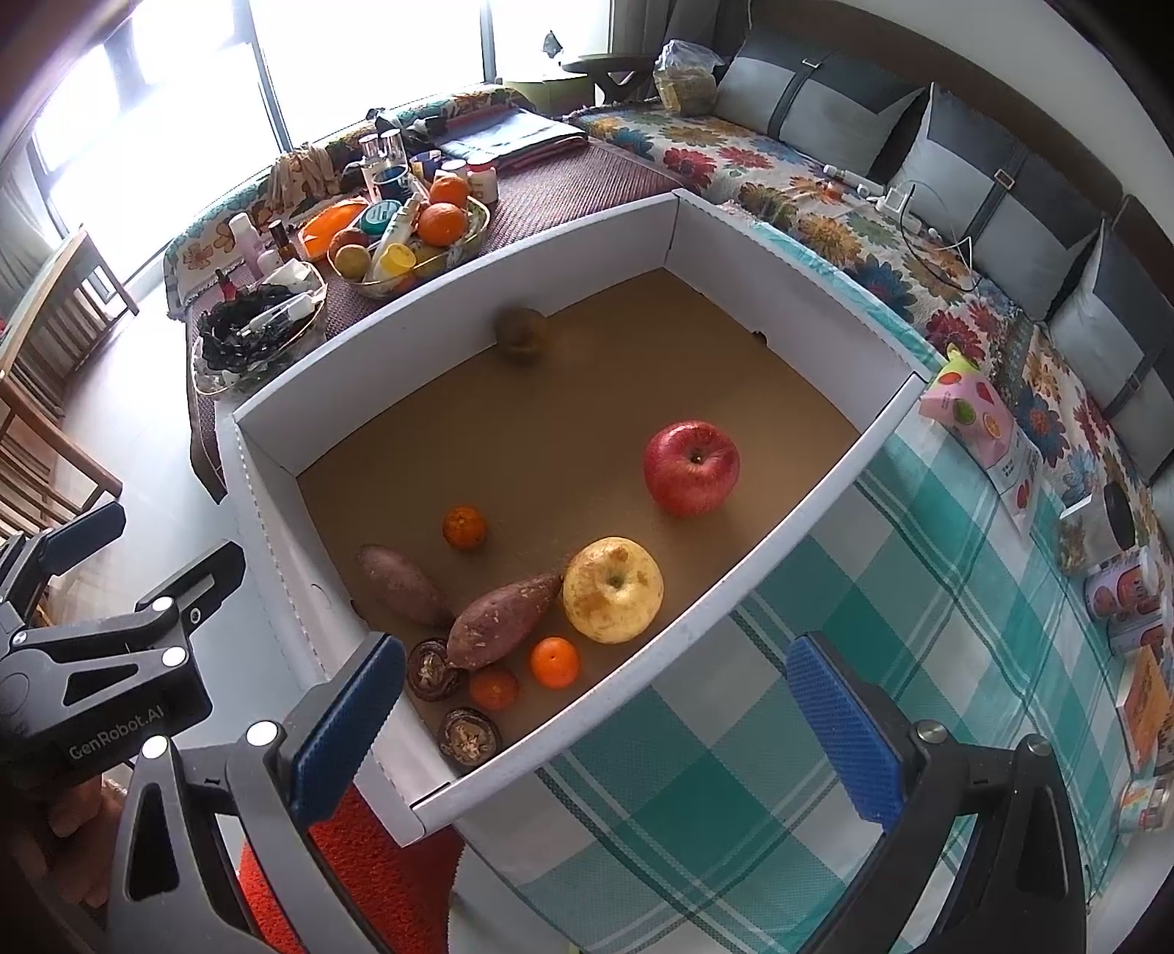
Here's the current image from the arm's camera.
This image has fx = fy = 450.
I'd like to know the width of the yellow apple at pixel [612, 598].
~6.2 cm
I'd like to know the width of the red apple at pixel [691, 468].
~6.8 cm
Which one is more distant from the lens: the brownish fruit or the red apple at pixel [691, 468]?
the brownish fruit
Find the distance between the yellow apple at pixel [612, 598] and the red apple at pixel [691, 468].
~10.2 cm
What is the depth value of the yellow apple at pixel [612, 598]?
~26.3 cm
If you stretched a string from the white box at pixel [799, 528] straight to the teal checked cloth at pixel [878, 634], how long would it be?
~16.8 cm
